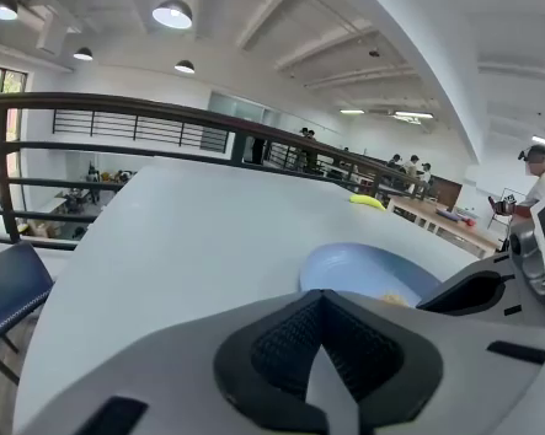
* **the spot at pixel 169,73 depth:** 431.4 centimetres.
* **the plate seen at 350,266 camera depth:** 29.1 centimetres.
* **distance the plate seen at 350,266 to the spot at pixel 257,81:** 670.1 centimetres.
